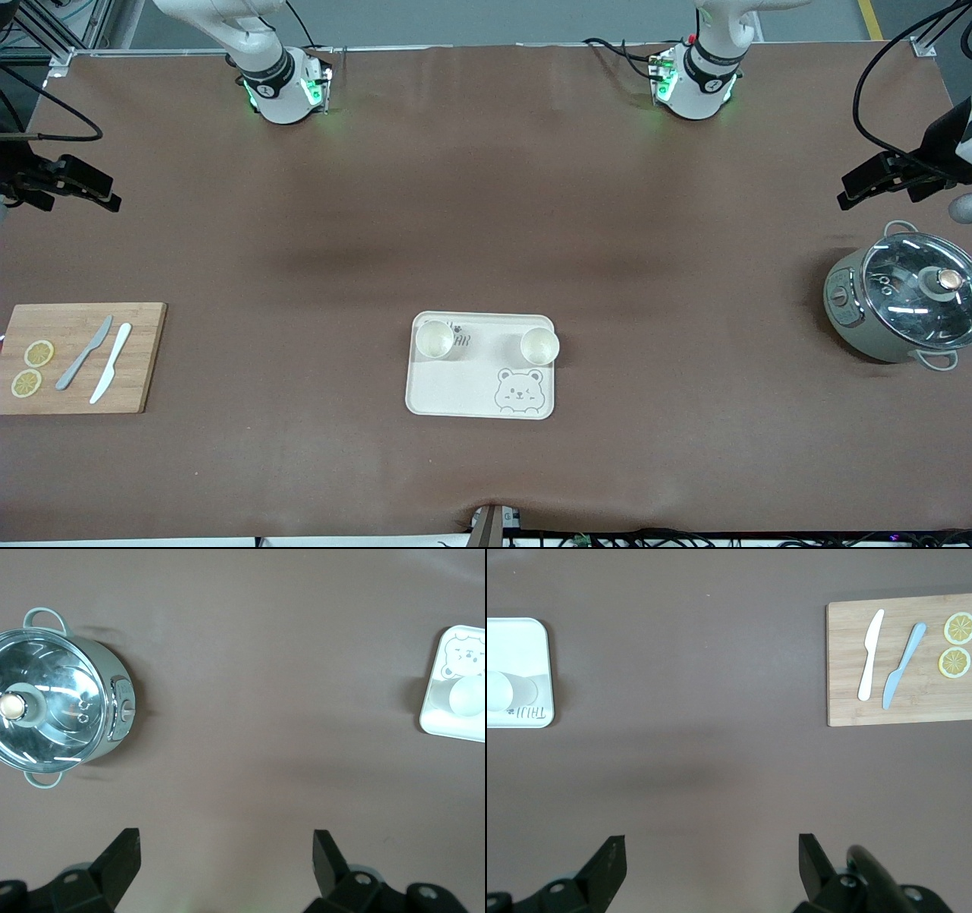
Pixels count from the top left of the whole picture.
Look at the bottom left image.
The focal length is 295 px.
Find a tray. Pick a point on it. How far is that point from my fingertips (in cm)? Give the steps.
Where the fingertips would meet: at (226, 845), depth ≈ 16.4 cm
Tray: at (454, 722), depth ≈ 60.8 cm
Ahead = object depth − fingertip depth = 60.8 − 16.4 = 44.4 cm
Right of the fingertips ≈ 44.8 cm
Down from the fingertips ≈ -8.7 cm
Straight-line distance = √(ahead² + right² + down²) = √(44.4² + 44.8² + (-8.7)²) = 63.7 cm
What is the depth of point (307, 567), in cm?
56.8
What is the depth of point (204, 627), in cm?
59.0
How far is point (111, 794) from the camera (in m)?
0.655
